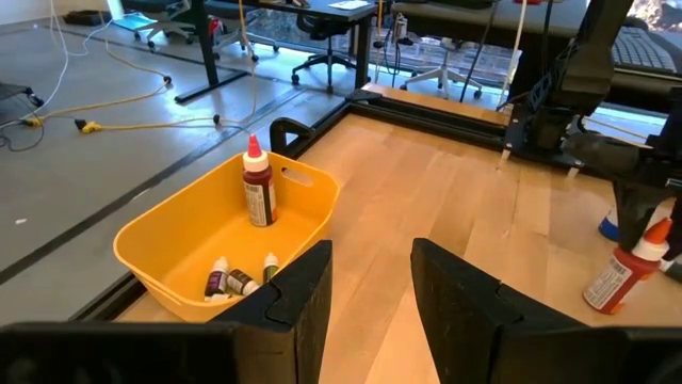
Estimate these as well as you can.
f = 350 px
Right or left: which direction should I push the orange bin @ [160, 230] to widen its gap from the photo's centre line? Left.
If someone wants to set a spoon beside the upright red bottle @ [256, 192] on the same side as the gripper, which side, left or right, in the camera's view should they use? Right.
